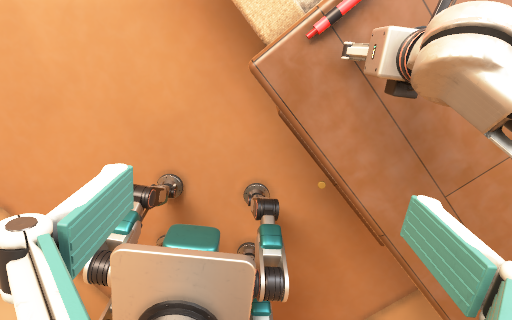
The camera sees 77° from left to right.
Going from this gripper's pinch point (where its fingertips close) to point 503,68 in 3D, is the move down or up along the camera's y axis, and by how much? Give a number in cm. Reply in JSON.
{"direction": "up", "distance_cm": 9.5}

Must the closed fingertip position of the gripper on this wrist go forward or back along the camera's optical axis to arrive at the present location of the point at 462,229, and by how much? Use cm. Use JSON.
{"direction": "back", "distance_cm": 3.4}

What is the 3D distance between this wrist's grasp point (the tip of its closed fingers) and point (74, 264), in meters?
0.09

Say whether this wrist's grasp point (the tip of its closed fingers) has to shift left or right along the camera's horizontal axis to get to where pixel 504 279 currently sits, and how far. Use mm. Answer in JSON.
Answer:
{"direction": "right", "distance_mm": 78}

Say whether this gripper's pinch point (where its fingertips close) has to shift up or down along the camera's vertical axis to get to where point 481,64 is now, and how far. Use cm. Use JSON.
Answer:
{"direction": "up", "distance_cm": 9.9}

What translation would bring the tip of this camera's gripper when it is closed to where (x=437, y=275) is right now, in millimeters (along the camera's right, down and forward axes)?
(71, 29, -30)

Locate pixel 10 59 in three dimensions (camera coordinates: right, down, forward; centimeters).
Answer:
(-80.8, -33.1, 105.9)

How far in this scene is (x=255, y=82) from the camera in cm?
108.2

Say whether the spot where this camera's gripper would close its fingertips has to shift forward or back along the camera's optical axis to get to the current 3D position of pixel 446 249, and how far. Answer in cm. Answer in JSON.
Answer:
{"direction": "back", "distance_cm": 3.4}

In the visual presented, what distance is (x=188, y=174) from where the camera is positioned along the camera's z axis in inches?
47.03

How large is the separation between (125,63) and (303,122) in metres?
0.74

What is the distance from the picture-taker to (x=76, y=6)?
1.01 meters

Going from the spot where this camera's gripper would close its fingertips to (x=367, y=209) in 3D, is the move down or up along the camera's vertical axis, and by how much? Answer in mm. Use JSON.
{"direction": "down", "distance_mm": 80}

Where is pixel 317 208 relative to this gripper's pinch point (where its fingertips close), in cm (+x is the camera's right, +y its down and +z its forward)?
(22.9, 16.6, 107.0)

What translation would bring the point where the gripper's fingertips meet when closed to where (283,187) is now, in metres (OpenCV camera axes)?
(0.095, 0.082, 1.041)

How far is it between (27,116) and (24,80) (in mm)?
124

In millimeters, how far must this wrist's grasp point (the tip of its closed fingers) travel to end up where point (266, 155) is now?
999

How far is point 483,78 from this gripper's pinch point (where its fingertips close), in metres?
0.22

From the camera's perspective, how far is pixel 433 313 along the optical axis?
1.25 meters

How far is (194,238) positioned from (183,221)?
0.54m
